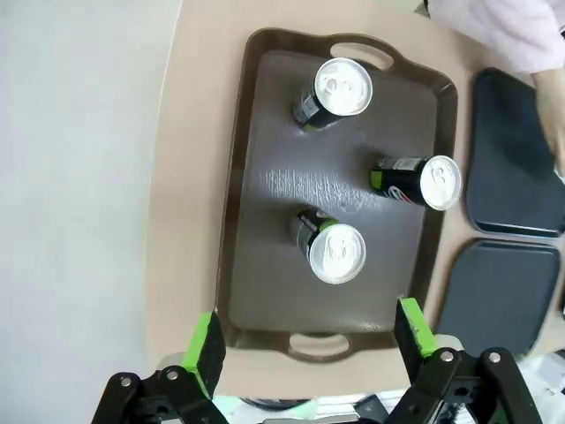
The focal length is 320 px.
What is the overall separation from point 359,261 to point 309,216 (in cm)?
8.0

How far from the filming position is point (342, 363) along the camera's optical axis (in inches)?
17.19

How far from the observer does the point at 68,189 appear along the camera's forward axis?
43.7cm

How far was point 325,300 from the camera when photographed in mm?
413

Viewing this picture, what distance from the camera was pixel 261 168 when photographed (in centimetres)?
37.3

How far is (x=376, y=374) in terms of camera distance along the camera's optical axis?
45.0 cm

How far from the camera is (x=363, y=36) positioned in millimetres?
329

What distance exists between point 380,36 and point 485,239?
1.125 ft

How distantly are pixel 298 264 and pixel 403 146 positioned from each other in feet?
0.672

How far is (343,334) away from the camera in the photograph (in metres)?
0.425

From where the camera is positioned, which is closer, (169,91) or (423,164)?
(423,164)

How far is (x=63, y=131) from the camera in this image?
0.413 m

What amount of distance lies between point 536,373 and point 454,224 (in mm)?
825

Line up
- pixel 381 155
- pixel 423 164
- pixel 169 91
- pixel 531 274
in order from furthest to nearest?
pixel 531 274 → pixel 381 155 → pixel 169 91 → pixel 423 164

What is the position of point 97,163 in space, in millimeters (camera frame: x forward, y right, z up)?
(433, -284, 81)

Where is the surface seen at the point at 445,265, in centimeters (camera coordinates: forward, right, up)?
(43.5, 24.5, -7.3)

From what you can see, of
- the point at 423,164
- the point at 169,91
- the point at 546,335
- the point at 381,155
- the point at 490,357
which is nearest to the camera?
the point at 490,357

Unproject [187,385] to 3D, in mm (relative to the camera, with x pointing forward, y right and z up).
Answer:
(88, -30, -53)

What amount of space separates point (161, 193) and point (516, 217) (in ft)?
1.809

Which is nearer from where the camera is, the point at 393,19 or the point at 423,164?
the point at 423,164

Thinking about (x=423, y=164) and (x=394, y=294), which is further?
(x=394, y=294)

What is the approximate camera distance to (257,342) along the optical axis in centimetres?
39.3

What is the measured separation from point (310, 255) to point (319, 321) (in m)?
0.182
